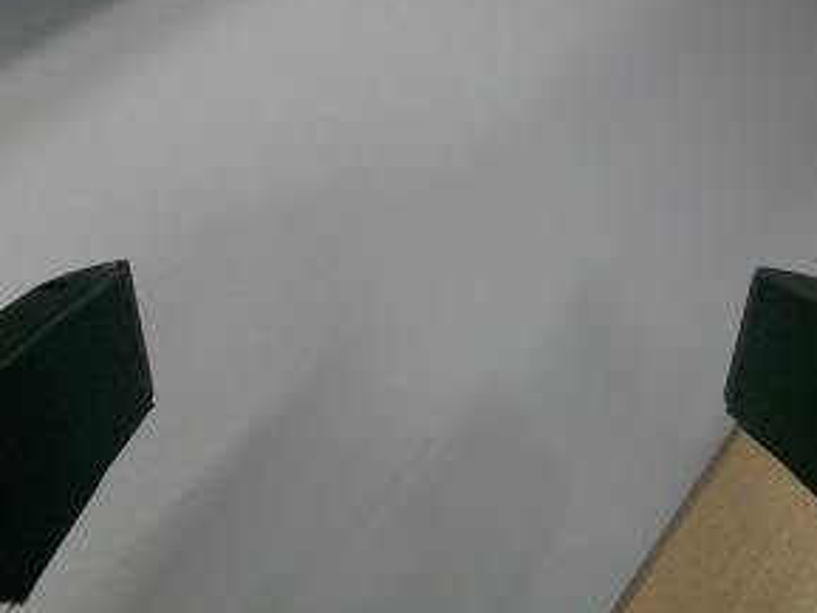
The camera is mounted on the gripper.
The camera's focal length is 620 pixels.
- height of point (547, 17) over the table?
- About 0.0 cm.
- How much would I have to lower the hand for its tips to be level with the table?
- About 2.5 cm.
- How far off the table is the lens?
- About 12.4 cm.
